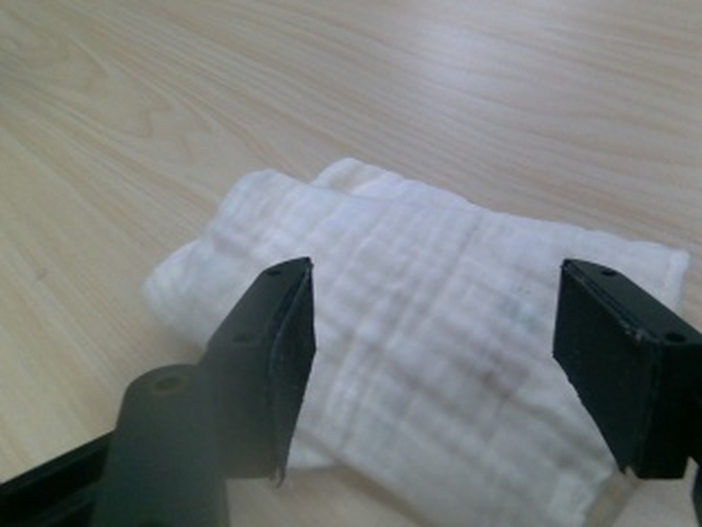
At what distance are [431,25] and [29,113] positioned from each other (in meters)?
0.260

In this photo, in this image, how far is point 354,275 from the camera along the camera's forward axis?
5.72 inches

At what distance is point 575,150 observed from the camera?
0.685ft

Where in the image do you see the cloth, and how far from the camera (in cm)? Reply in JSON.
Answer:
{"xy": [424, 339], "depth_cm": 13.5}

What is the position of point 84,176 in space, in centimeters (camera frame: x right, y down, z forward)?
(-14.3, -4.7, 27.1)

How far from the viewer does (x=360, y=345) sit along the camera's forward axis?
0.456ft

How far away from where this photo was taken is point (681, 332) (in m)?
0.065

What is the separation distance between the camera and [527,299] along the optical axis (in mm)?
133

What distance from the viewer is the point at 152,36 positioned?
0.345m

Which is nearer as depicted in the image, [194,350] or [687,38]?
[194,350]

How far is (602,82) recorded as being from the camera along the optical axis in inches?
9.03

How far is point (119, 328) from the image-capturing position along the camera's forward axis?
0.207 meters

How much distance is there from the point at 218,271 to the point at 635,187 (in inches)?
6.67

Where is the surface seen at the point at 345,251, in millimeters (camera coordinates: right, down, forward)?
(-1, -4, 149)

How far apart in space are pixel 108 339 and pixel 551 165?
0.204 meters

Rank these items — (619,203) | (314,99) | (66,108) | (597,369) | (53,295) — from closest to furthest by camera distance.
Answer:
1. (597,369)
2. (619,203)
3. (53,295)
4. (314,99)
5. (66,108)

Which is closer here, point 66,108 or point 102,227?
point 102,227
